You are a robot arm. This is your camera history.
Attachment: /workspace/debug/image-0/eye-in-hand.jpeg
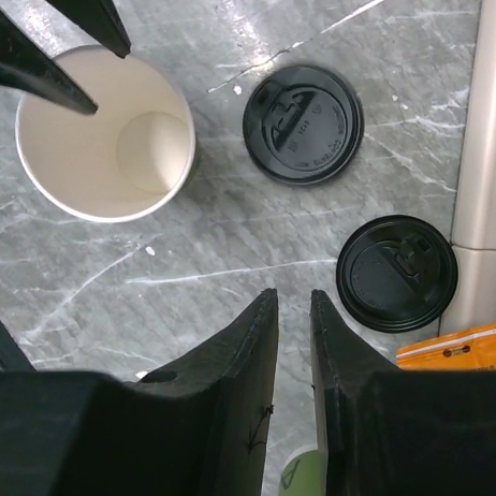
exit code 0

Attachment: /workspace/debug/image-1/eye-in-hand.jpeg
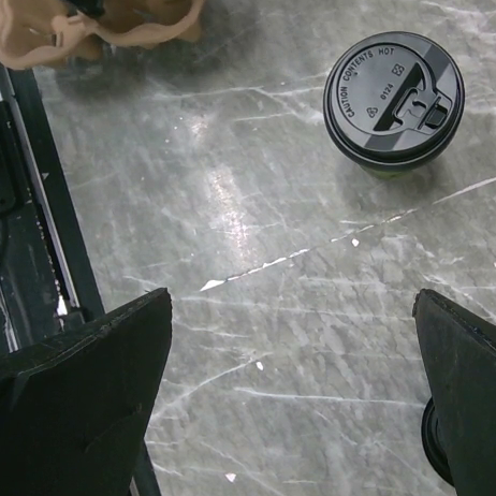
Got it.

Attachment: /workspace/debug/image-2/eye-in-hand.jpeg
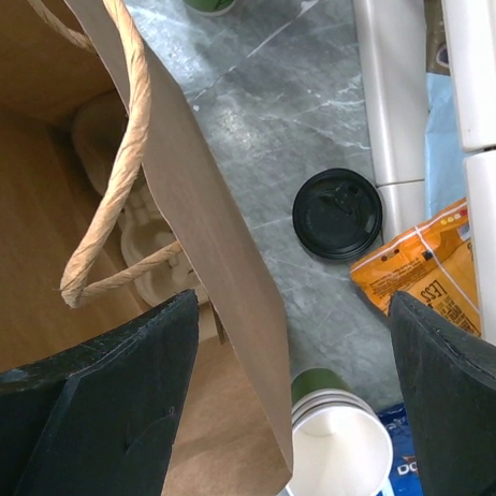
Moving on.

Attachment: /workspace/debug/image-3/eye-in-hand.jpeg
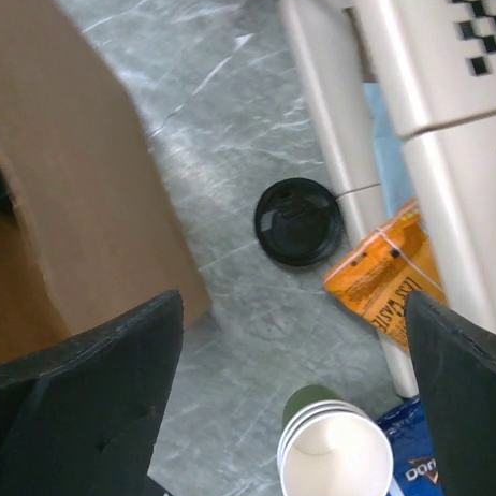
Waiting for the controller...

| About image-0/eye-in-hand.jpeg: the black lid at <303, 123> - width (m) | 0.086 |
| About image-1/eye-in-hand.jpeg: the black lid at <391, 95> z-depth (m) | 0.266 |
